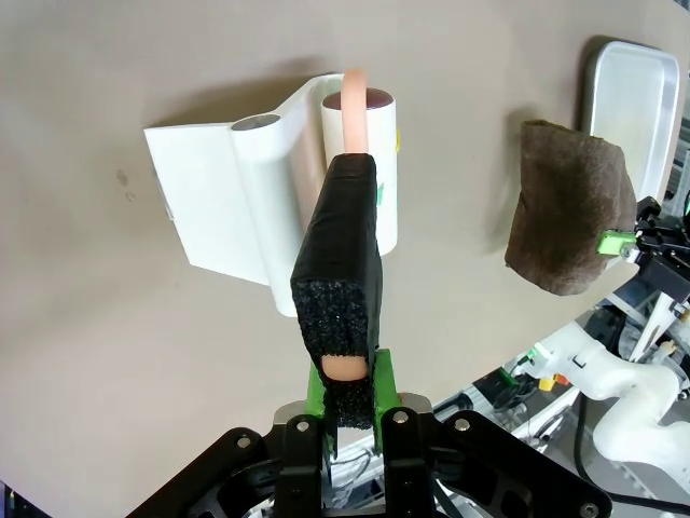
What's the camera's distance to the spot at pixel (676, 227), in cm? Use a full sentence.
The distance between the lens and the spot at pixel (676, 227) is 28.4 centimeters.
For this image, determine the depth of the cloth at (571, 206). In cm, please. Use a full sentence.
The camera is separated from the cloth at (571, 206) by 29.8 centimeters.
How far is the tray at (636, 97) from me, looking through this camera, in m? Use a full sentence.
Measured from the camera, the tray at (636, 97) is 0.414 meters away.
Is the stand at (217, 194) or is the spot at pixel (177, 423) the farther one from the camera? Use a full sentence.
Between the stand at (217, 194) and the spot at pixel (177, 423), the more distant from the lens is the spot at pixel (177, 423).
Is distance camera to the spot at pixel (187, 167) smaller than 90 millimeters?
no
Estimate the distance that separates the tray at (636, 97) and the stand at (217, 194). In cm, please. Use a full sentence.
As the crow flies, the tray at (636, 97) to the stand at (217, 194) is 57.3 centimeters.
